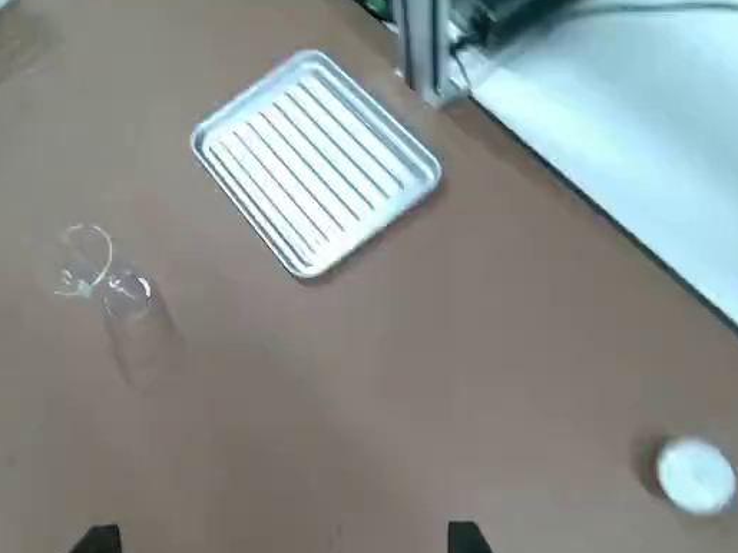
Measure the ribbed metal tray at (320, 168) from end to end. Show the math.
Physical span ~ 20.0 cm
Opposite edges: (244, 213), (380, 106)
Apparent span = sqrt((380 - 244)**2 + (213 - 106)**2) = 173 px
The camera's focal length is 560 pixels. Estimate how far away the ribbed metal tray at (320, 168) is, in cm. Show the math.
Distance from the camera = focal length * physical span / apparent span = 560 * 20.0 / 173 = 64.7 cm
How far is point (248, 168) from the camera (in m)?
0.654
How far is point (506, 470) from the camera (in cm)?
49.1
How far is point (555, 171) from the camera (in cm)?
57.9
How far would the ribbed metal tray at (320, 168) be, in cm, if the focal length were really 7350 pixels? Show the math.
Distance from the camera = focal length * physical span / apparent span = 7350 * 20.0 / 173 = 849.7 cm
